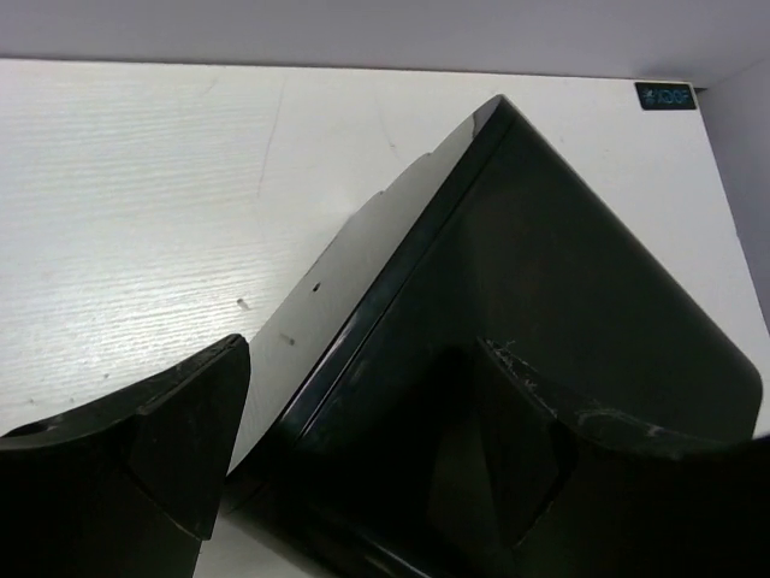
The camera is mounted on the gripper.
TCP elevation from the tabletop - 0.175 m
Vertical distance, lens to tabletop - 0.313 m
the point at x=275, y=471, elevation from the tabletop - 0.184 m
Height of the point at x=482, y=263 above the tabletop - 0.187 m
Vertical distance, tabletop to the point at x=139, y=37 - 0.022 m
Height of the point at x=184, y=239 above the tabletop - 0.000 m
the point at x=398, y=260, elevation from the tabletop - 0.185 m
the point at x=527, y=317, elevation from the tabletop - 0.187 m
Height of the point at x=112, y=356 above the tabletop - 0.000 m
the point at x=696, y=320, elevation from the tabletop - 0.186 m
